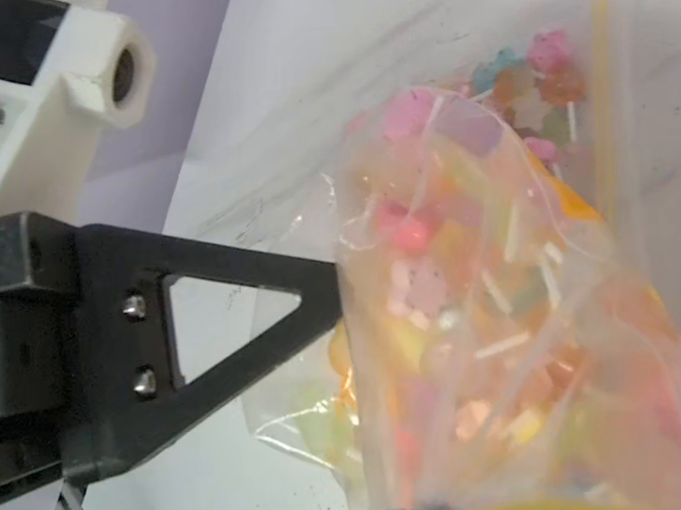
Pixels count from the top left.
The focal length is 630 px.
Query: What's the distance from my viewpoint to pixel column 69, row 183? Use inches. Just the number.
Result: 8.7
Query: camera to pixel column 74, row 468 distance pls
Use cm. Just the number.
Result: 18.5
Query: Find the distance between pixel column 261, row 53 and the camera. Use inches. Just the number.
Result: 23.5
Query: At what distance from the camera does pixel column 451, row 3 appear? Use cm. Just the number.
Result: 40.0
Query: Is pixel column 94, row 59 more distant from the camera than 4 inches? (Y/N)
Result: Y
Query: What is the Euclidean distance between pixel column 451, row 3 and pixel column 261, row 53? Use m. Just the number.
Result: 0.246
